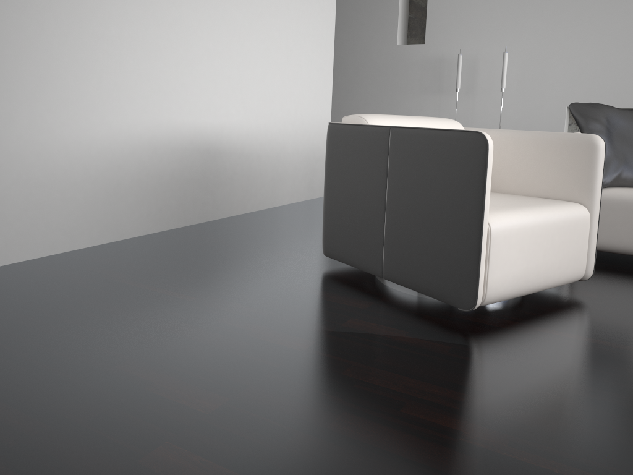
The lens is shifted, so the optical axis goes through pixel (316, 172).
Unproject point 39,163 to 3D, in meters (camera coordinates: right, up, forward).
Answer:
(-1.23, 0.04, 2.42)

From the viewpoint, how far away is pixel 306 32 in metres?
4.24

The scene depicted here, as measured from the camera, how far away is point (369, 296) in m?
2.11

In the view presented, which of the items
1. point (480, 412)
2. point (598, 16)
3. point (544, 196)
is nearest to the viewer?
point (480, 412)

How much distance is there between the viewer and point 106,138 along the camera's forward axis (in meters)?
2.71

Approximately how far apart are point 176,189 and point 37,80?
1.02m

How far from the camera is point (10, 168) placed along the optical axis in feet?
7.56

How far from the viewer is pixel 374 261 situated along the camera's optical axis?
2.21 metres

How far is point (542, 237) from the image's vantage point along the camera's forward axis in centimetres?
198

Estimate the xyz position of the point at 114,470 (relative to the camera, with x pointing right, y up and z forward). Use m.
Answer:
(-0.38, -0.57, 1.03)

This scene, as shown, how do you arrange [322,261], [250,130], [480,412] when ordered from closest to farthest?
[480,412] < [322,261] < [250,130]

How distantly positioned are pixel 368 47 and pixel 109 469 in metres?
5.42

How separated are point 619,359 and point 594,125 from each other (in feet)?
5.14

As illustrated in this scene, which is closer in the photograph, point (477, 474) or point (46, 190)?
point (477, 474)

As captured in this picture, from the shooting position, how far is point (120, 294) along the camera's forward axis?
2.02 metres

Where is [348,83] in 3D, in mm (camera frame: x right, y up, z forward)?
(366, 1004, 6146)

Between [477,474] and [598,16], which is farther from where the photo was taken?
[598,16]

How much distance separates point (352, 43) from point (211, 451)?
5.41 metres

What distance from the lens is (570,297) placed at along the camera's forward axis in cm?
220

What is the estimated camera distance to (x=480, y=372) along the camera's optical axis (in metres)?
1.51

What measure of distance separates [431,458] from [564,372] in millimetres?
623

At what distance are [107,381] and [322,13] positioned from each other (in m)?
3.60

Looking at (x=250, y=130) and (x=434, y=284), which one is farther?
(x=250, y=130)
